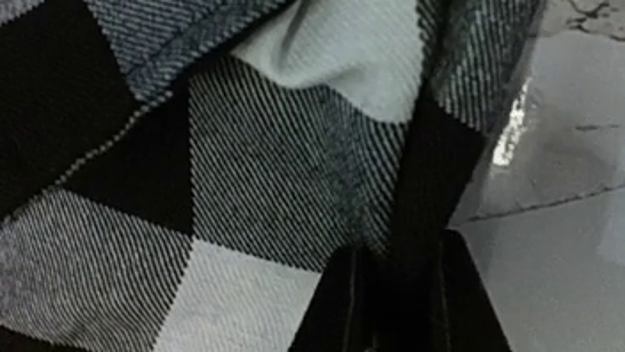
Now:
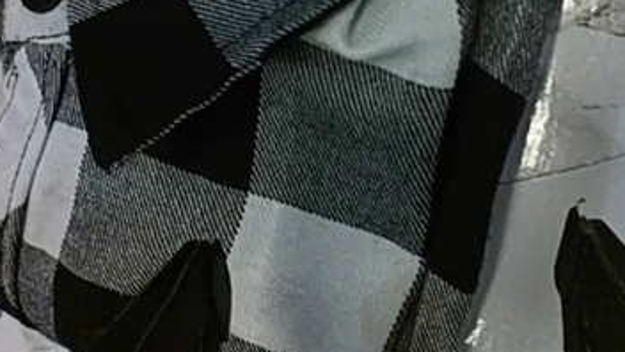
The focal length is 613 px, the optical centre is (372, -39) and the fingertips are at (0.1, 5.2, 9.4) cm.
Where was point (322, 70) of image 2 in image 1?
[261, 90]
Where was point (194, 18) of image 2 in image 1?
[98, 34]
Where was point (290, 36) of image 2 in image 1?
[208, 57]
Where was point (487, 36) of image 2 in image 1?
[446, 52]
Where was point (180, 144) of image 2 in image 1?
[108, 182]
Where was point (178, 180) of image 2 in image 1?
[113, 222]
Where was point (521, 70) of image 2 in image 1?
[477, 97]
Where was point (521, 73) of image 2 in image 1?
[477, 102]
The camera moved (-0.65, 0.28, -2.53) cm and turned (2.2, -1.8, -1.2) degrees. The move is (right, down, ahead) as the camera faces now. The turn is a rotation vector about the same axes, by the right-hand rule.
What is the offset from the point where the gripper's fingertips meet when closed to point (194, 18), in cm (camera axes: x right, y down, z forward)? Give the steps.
Match in image 1: (98, 34)
Lens distortion: too large to triangulate
Depth by eye ~ 11.5 cm
Right of the camera = (x - centre x) * depth / focal length = (194 - 372) * 11.5 / 613 = -3.3 cm
Down from the camera = (y - centre y) * depth / focal length = (18 - (-39)) * 11.5 / 613 = 1.1 cm
From the fingertips = (right, down, depth) - fingertips = (-3.3, 1.1, 11.5) - (0.1, 5.2, 9.4) = (-3.4, -4.1, 2.1) cm
Would the fingertips close on that exact spot? no
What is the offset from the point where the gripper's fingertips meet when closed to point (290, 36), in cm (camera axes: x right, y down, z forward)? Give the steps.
Match in image 1: (208, 57)
Lens distortion: small
Corrected for the turn = (208, 57) rotated by (-2.2, 1.8, 1.2) degrees = (225, 77)
Disparity in x = 225 - 290 = -65 px
Pixels from centre = 225 - 372 = -147 px
Depth = (focal length * move right - pixels from centre * move ahead) / disparity = (613 * (-0.65) - (-147) * (-2.53)) / (-65) = (-398.45 - 371.91) / (-65) = -770.36 / (-65) = 11.9 cm
Right of the camera = (x - centre x) * depth / focal length = (290 - 372) * 11.9 / 613 = -1.6 cm
Down from the camera = (y - centre y) * depth / focal length = (36 - (-39)) * 11.9 / 613 = 1.5 cm
From the fingertips = (right, down, depth) - fingertips = (-1.6, 1.5, 11.9) - (0.1, 5.2, 9.4) = (-1.7, -3.7, 2.5) cm
Would the fingertips close on that exact spot? no
